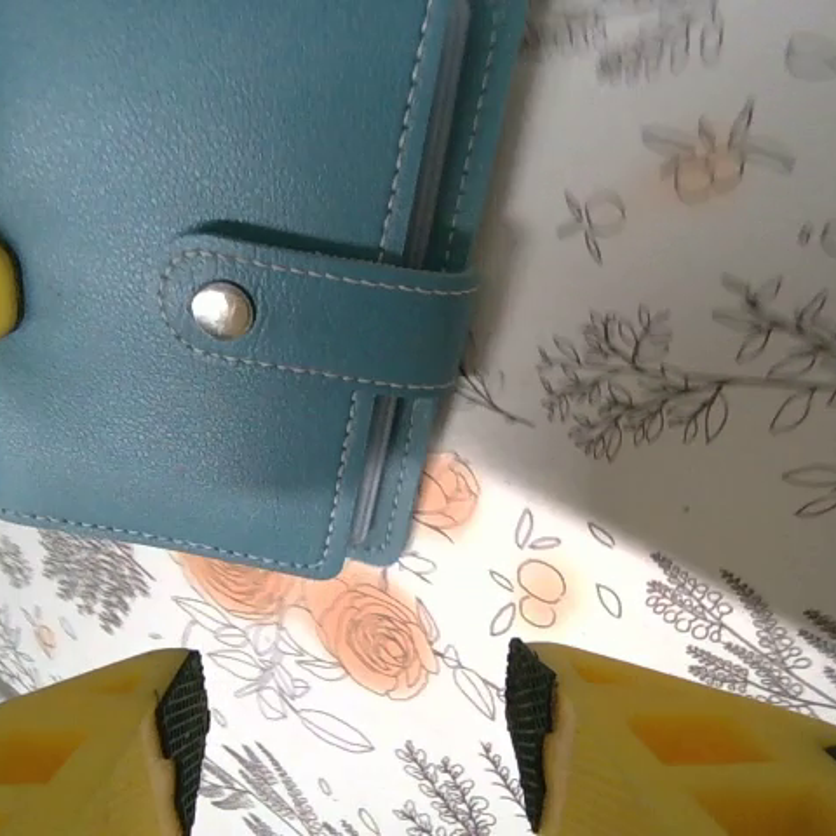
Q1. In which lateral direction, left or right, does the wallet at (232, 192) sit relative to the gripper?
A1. left

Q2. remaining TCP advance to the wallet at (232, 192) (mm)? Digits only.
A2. 38

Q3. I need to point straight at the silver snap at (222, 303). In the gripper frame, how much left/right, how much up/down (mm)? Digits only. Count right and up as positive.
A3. -21, 43

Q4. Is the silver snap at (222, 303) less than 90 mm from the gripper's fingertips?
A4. yes

